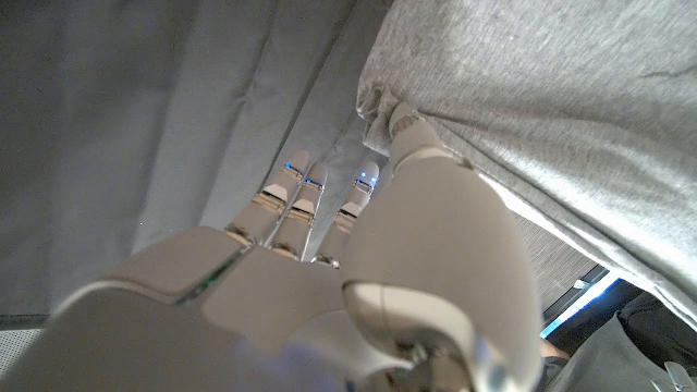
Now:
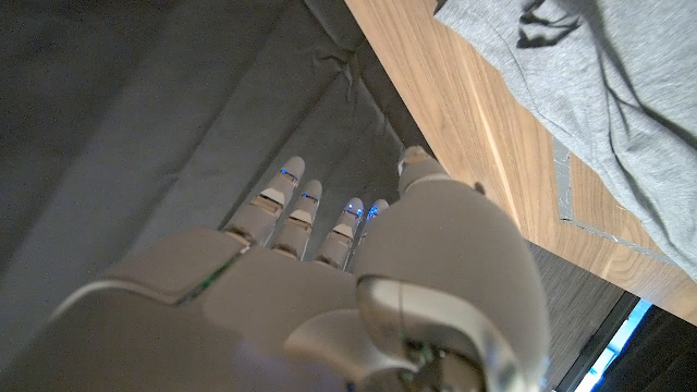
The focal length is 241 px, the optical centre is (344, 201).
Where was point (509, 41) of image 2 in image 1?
out of view
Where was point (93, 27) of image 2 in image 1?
out of view
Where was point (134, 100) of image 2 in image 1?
[202, 31]
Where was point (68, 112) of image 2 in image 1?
[158, 51]
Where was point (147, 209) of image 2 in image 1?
[227, 130]
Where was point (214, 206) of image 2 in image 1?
[274, 124]
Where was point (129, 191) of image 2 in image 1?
[212, 115]
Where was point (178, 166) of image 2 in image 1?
[243, 89]
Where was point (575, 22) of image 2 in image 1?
out of view
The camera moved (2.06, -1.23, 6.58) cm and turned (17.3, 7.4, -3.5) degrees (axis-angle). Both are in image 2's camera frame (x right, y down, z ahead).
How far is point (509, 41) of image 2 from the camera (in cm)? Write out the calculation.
Match in image 1: out of view, so can't triangulate
Estimated depth ≈ 22.6 cm
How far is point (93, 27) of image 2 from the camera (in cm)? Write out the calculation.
Match in image 1: out of view, so can't triangulate
Estimated depth ≈ 24.8 cm
